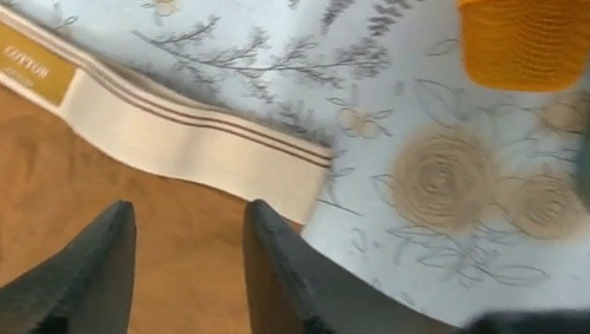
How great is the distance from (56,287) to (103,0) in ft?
0.77

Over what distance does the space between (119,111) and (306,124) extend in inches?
3.62

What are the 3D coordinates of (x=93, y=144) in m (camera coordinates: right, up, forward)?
(-0.100, 0.011, 0.284)

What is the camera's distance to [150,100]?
11.26 inches

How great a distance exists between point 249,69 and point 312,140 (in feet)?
0.14

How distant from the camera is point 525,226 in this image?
0.881 ft

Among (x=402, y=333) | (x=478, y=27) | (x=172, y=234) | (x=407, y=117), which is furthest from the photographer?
(x=172, y=234)

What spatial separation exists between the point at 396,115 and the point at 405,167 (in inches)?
0.89

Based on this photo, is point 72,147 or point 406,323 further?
point 72,147

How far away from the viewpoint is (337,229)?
0.28 metres

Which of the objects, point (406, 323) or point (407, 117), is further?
point (407, 117)

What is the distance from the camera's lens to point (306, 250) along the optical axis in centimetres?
11.0

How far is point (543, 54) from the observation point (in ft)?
0.72

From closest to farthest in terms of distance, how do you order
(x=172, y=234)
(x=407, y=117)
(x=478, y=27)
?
(x=478, y=27), (x=407, y=117), (x=172, y=234)

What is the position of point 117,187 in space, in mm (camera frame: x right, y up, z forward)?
(-90, -11, 294)

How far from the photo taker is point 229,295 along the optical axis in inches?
11.43

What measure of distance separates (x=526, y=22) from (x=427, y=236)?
0.10m

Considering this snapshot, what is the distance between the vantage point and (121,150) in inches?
11.16

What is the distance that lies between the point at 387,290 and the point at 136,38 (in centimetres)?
16.7

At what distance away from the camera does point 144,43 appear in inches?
11.25

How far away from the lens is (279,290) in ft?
0.31

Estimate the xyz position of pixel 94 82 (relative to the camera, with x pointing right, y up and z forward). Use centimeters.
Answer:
(-10.0, 4.2, 28.8)
